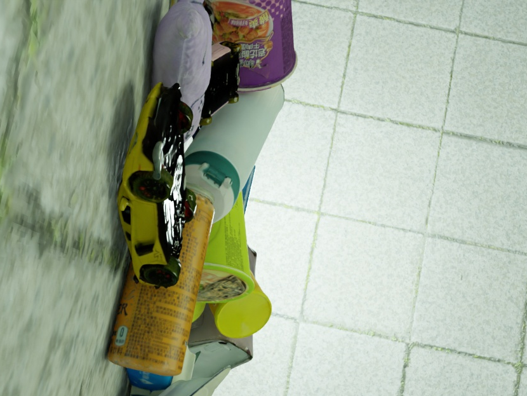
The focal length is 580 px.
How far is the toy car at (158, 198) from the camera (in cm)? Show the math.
Edge pixels: (159, 83), (153, 285)
Actual size across the view ≈ 12.7 cm
Apparent size = sqrt((159 - 153)^2 + (285 - 83)^2) = 202 px
Distance from the camera = focal length * actual size / apparent size = 580 * 12.7 / 202 = 36.5 cm
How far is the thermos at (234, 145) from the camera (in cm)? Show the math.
Edge pixels: (284, 93), (212, 220)
Actual size across the view ≈ 14.7 cm
Apparent size = sqrt((284 - 212)^2 + (220 - 93)^2) = 146 px
Distance from the camera = focal length * actual size / apparent size = 580 * 14.7 / 146 = 58.4 cm
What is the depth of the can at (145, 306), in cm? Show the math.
Edge pixels: (196, 194), (157, 375)
Actual size across the view ≈ 14.5 cm
Apparent size = sqrt((196 - 157)^2 + (375 - 194)^2) = 185 px
Distance from the camera = focal length * actual size / apparent size = 580 * 14.5 / 185 = 45.5 cm
